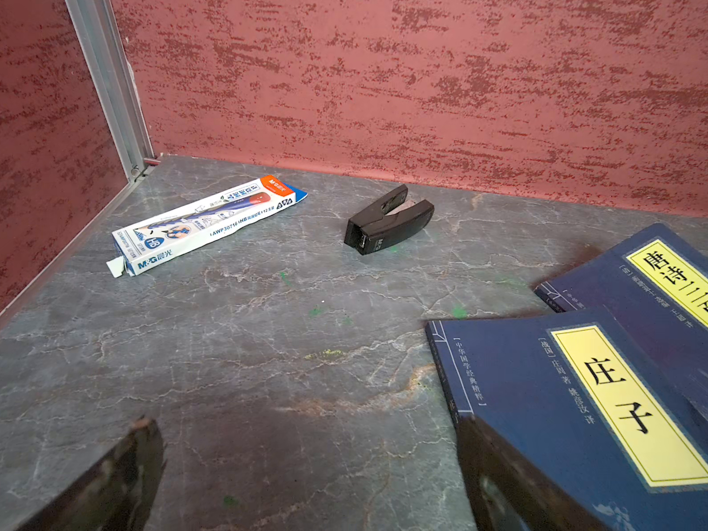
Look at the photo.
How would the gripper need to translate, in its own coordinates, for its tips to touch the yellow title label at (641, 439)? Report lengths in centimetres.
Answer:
right by 19.1, down by 7.5, forward by 4.8
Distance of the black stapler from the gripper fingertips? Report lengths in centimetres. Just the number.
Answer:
22.1
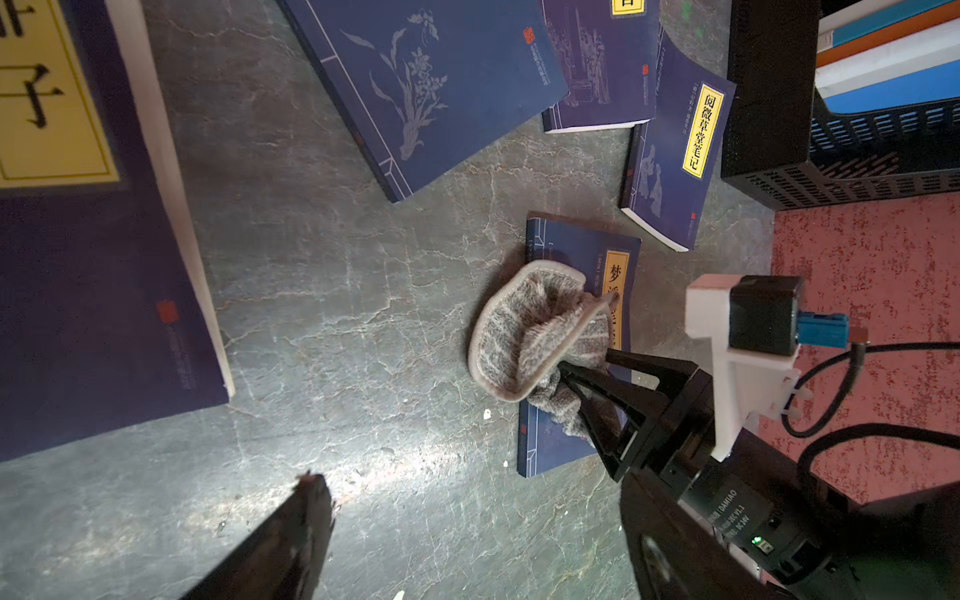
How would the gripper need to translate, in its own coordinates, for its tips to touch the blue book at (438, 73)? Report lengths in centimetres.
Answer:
left by 2.1, up by 10.8, forward by 16.2
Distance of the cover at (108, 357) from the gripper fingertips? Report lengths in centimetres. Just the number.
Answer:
12.8
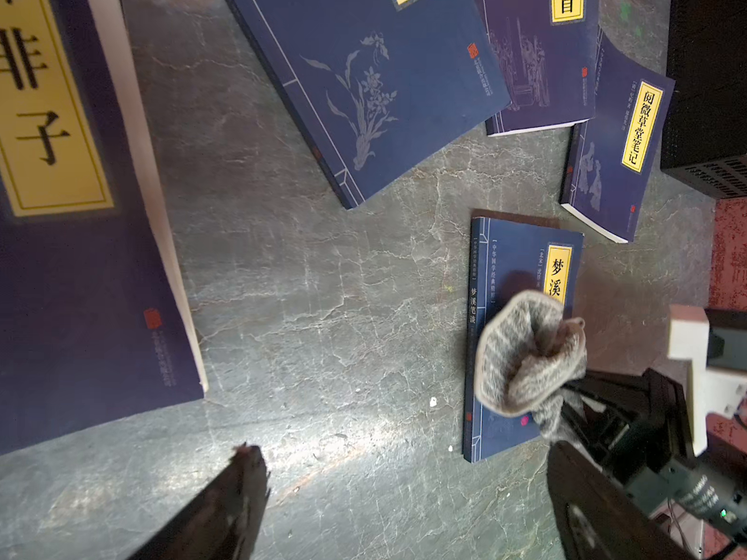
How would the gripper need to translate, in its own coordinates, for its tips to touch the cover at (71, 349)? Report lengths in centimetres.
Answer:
left by 12.4, up by 1.2, forward by 3.3
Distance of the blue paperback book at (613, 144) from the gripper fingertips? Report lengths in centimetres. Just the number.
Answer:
40.3
